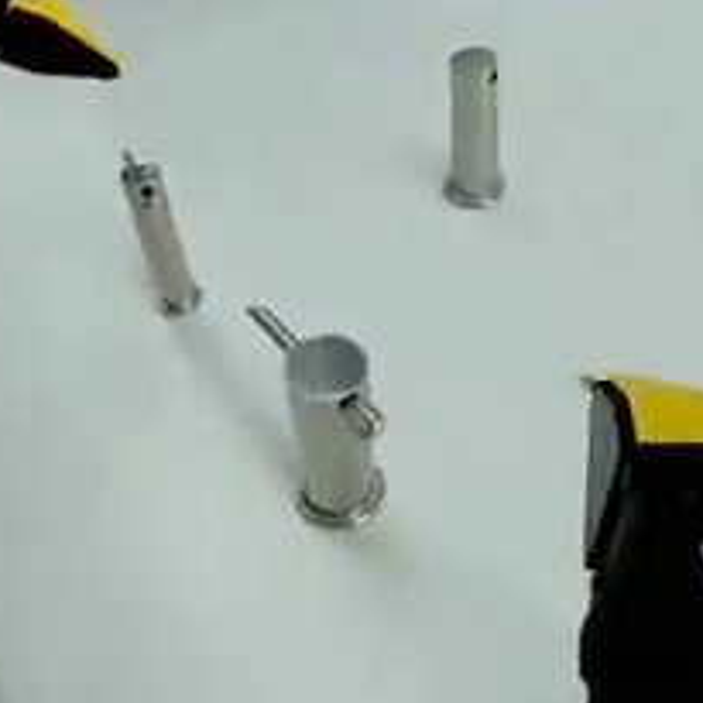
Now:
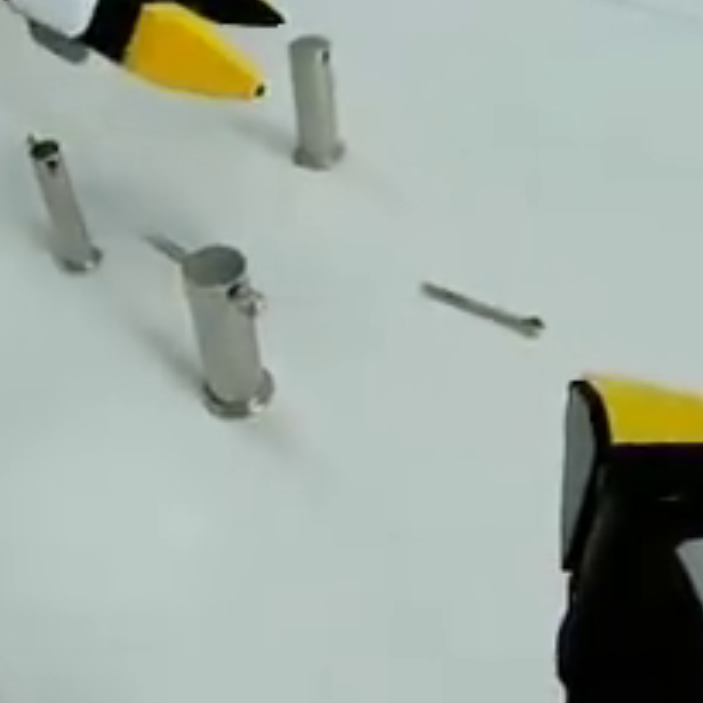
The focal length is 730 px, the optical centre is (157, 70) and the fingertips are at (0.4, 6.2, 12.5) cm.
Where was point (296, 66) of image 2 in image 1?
[457, 83]
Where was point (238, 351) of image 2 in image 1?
[345, 462]
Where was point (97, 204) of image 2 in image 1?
[205, 234]
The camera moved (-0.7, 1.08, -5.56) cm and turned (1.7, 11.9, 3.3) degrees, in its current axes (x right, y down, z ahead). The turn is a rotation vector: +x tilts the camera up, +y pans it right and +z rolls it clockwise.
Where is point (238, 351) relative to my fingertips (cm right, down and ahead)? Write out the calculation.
In image 1: (345, 462)
Lens distortion: too large to triangulate
Estimated depth ≈ 21.9 cm
Right of the camera ≈ 2.6 cm
Down from the camera ≈ 9.0 cm
Offset = (right, down, depth) - fingertips = (2.6, 9.0, 21.9) - (0.4, 6.2, 12.5) = (2.2, 2.8, 9.4) cm
Between the fingers? no
